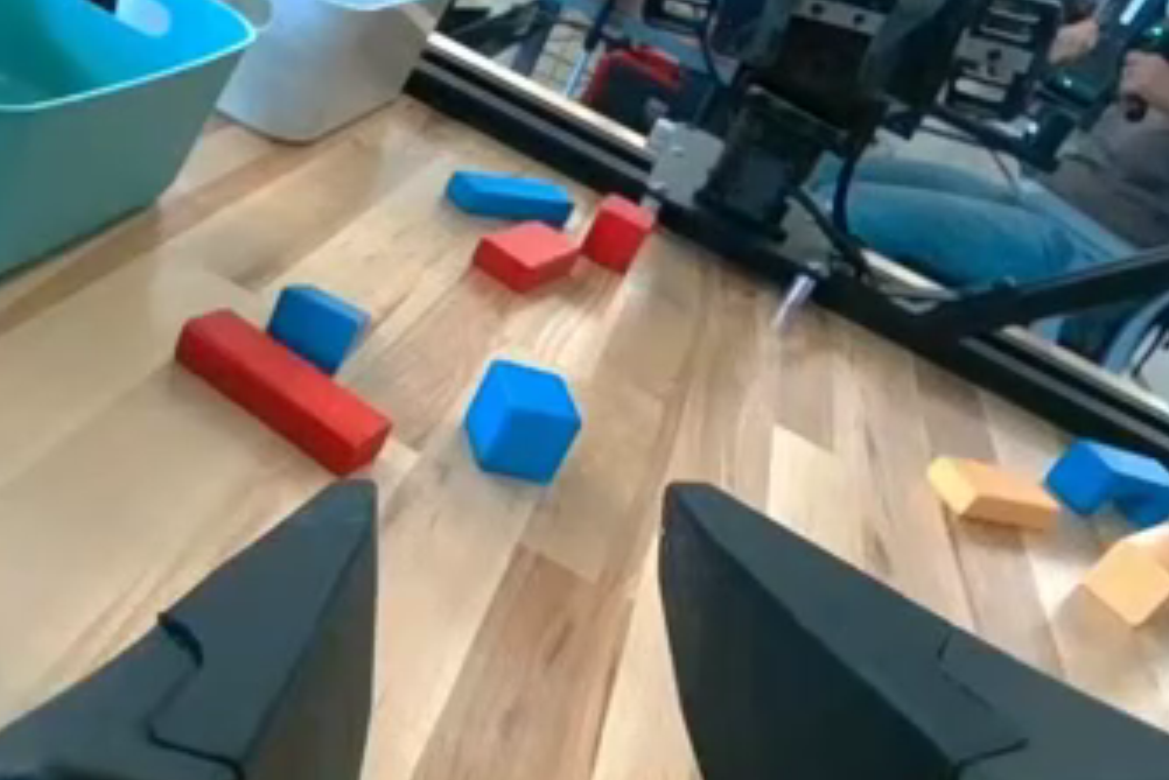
Q: Pulling the orange rectangular block at x=992, y=494 toward the side edge of the photo it's closest to: right or left?
A: right
Q: To crop the red bar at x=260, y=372 out of the photo while keeping the orange rectangular block at x=992, y=494, which edge should you trim from: top or bottom?
A: top
Q: Which way, left or right in the image, would the red bar be shoved if the orange rectangular block at x=992, y=494 were pushed straight into it?
A: left
Q: If the red bar were shoved straight away from the blue block at x=484, y=194, which way would it slide in the camera's view, right or left?
A: left
Q: Would `dist(the red bar) > dist(the blue block at x=484, y=194)` evaluate to true, with dist measured from the camera?
A: no
Q: If the gripper traveled in a straight line from the camera to each object, which trip would be shorter, the red bar or the blue block at x=484, y=194?
A: the red bar
